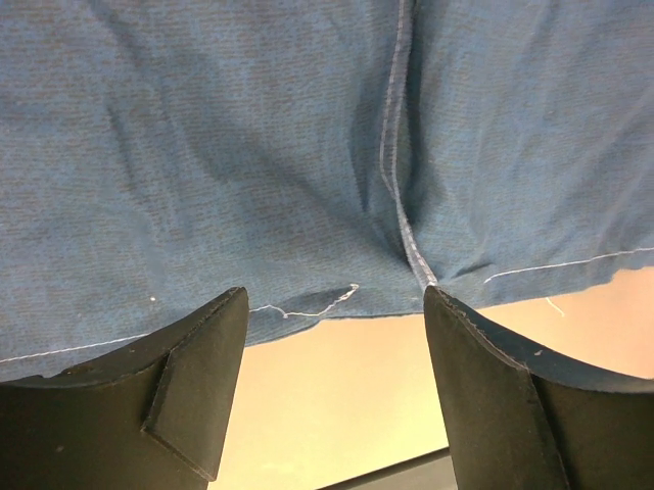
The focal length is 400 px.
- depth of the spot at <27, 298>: 19 cm.
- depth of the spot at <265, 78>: 17 cm.
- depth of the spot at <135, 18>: 15 cm.
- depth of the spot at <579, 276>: 26 cm.
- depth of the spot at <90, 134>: 16 cm.
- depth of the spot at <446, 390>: 12 cm.
